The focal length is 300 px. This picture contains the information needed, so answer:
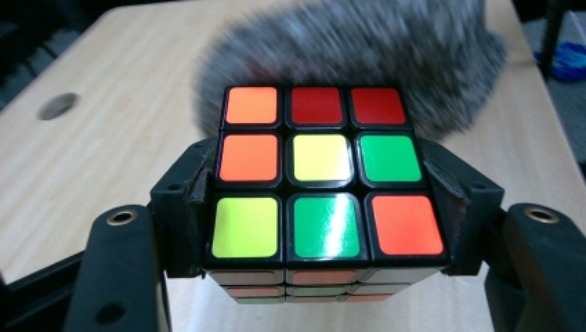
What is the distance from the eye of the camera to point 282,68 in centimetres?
9.6

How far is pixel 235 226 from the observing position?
75mm

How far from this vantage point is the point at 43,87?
1.328 feet

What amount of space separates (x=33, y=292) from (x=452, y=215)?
95 millimetres

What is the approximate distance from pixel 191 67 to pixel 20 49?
5.994ft

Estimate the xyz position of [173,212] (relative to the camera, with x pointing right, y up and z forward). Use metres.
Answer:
(-0.028, -0.011, 0.071)

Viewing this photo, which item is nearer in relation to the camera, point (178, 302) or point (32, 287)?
point (32, 287)

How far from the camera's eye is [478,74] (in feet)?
0.399

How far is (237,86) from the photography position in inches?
3.90

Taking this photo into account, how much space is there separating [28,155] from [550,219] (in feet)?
1.406

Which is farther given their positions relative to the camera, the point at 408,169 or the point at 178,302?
the point at 178,302

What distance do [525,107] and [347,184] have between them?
0.244m

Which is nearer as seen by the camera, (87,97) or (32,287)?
(32,287)

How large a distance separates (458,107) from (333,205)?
0.257 ft

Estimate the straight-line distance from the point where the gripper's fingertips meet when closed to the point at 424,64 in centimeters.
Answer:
5.4

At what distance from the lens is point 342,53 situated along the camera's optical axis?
0.306 ft

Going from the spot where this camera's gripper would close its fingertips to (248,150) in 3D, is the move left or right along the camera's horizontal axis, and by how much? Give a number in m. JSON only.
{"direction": "left", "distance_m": 0.018}

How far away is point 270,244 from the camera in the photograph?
7.2cm

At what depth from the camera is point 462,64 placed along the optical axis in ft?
0.370

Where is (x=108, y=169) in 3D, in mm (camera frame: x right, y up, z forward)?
(-177, -3, 285)

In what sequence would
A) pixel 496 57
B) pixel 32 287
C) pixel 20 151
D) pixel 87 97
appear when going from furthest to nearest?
pixel 87 97
pixel 20 151
pixel 496 57
pixel 32 287

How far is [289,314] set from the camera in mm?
182

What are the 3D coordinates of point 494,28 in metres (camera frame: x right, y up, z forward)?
(0.210, 0.144, 0.311)

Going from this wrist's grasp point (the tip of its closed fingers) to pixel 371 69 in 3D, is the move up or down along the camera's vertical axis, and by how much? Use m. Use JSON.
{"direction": "up", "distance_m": 0.026}

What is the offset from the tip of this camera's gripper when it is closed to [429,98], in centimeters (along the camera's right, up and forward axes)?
(4.9, 2.2, 1.0)

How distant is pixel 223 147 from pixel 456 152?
202mm

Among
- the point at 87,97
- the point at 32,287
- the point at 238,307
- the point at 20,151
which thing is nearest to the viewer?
the point at 32,287
